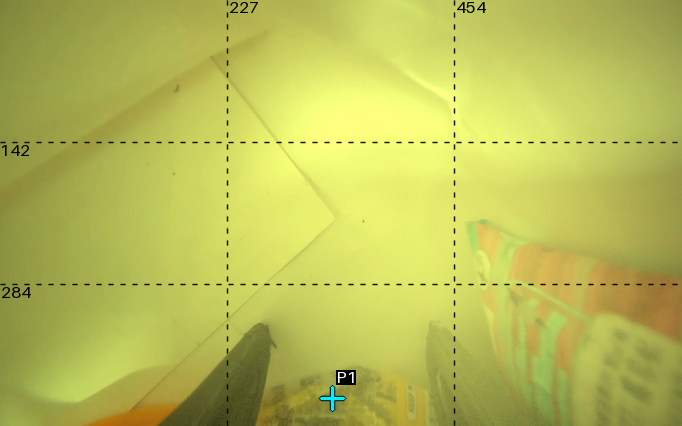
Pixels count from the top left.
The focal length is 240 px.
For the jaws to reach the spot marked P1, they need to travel four millimetres to the left, fourteen millimetres down and twelve millimetres back.
